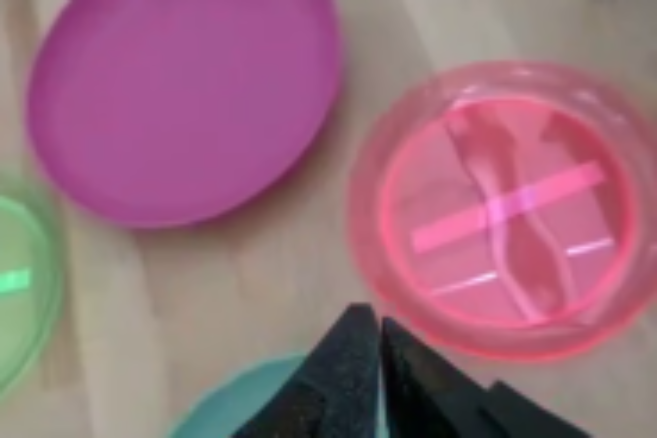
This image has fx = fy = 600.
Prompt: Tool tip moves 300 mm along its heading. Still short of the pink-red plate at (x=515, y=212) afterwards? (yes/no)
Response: No

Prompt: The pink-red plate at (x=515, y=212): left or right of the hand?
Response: Right

